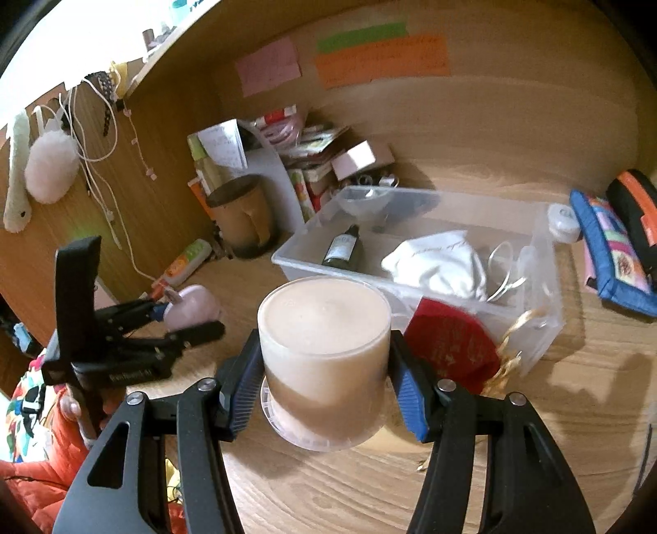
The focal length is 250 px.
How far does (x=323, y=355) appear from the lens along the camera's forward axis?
0.253ft

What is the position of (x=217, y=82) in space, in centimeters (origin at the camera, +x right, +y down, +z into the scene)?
(-23.3, -41.4, 39.7)

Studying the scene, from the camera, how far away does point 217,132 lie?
0.296 meters

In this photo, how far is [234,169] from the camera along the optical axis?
393mm

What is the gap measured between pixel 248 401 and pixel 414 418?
5.7 centimetres

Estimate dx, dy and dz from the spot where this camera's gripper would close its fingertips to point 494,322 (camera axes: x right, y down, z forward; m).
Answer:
(0.114, -0.003, 0.012)

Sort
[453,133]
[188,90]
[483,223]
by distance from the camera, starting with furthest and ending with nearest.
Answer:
[188,90] > [453,133] > [483,223]

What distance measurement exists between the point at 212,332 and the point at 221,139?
26.6 cm

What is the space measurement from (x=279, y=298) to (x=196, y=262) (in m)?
0.387

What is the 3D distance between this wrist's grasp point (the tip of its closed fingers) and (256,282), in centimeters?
24.1

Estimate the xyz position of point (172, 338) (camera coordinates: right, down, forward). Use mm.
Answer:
(-116, 50, 163)

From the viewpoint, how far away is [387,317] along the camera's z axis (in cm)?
8.9

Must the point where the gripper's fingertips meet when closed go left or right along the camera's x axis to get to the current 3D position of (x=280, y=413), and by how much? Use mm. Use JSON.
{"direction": "left", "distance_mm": 20}

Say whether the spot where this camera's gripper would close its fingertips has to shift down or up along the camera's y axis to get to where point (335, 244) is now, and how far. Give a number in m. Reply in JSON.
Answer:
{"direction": "up", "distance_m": 0.069}

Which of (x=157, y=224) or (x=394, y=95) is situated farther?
(x=157, y=224)

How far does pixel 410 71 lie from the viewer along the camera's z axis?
255mm

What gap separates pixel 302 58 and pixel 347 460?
521 mm

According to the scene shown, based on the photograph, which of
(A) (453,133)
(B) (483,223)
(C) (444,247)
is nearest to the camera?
(C) (444,247)

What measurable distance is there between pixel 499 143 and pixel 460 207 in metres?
0.140

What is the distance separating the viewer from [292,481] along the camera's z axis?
0.146 metres

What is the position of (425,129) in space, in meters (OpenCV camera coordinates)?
(0.149, -0.212, 0.310)

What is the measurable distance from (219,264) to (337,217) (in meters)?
0.230

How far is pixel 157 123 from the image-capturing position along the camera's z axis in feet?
1.107

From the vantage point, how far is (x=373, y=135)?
1.179 feet

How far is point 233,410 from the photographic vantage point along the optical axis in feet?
0.215

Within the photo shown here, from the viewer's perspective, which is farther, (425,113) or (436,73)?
(425,113)

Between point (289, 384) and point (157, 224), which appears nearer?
point (289, 384)
